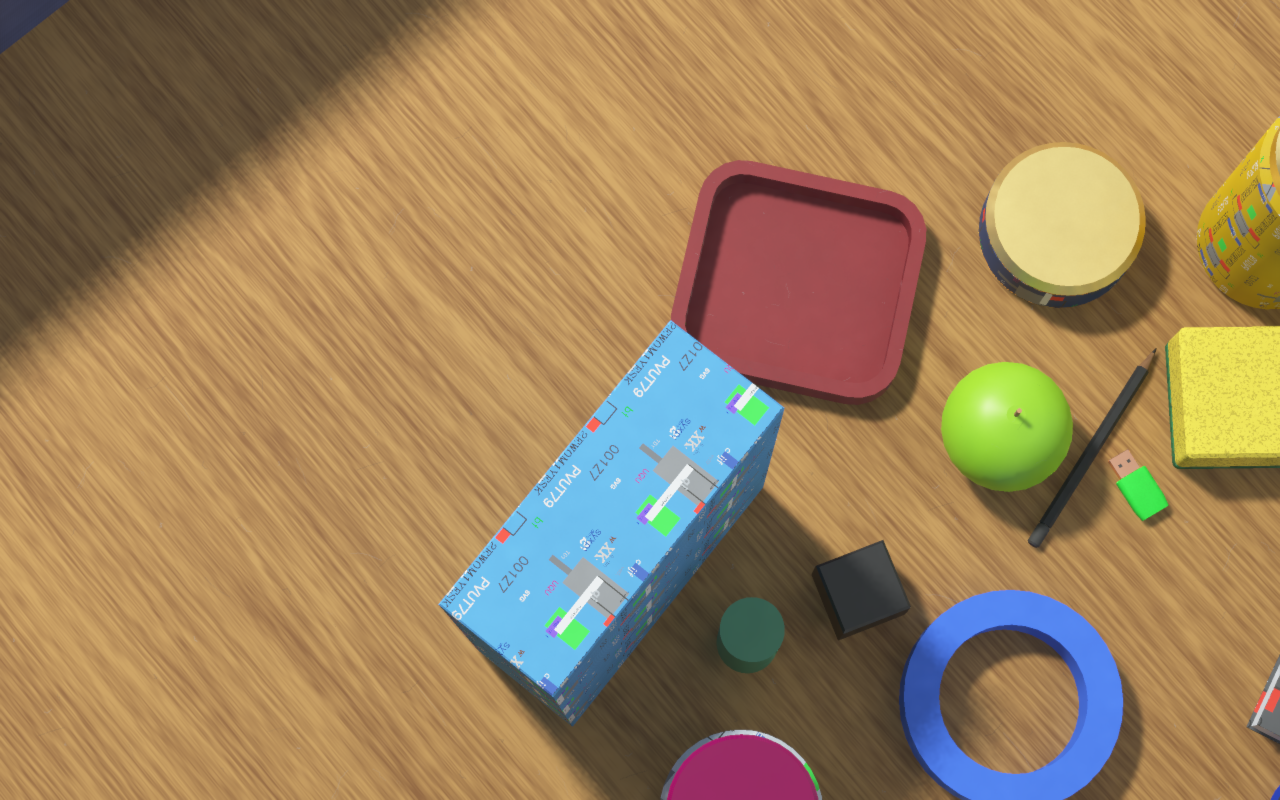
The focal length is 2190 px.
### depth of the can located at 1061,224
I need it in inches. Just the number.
45.8

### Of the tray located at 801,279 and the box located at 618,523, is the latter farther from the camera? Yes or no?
no

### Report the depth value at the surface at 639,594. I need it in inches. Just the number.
38.0

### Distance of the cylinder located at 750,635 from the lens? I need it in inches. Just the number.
42.8

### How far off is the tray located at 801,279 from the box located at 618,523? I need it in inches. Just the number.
11.0

